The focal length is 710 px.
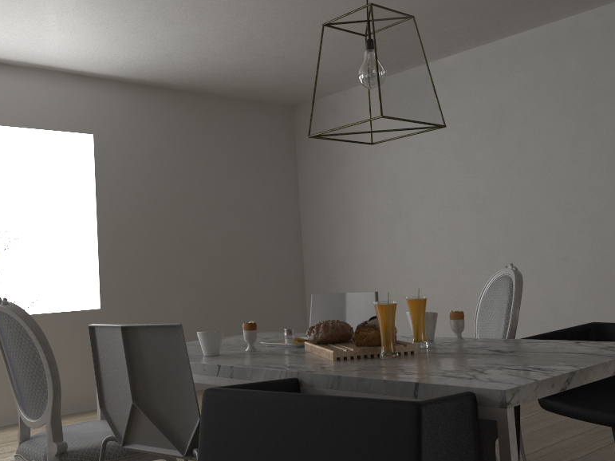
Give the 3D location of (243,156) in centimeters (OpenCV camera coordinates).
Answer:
(-54, -63, 600)

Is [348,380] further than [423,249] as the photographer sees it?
No

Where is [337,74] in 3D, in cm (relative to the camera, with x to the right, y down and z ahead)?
(23, -121, 550)

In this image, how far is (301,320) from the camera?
6.29m

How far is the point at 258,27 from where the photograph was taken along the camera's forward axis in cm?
433

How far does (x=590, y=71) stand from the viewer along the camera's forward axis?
14.7 feet

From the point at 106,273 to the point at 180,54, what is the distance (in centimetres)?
164

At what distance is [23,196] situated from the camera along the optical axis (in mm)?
5064

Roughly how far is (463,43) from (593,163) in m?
1.22

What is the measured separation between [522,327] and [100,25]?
3.33 meters

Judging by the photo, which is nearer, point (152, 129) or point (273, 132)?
point (152, 129)

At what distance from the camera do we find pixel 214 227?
573cm

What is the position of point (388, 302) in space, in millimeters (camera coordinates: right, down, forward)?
(229, 206, 2038)

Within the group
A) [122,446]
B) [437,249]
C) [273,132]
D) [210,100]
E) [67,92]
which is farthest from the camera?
[273,132]

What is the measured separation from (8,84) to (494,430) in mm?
4168

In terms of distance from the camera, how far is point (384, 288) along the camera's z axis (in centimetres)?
569

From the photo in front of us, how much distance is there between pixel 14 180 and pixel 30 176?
125 mm

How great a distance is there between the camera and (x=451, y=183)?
523cm

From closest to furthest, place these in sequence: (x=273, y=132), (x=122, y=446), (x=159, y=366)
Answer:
(x=159, y=366) < (x=122, y=446) < (x=273, y=132)

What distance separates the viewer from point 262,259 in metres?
6.04

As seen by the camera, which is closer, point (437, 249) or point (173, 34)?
point (173, 34)

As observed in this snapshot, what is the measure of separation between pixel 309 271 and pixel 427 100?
13.9ft

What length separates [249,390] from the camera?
1.57 meters
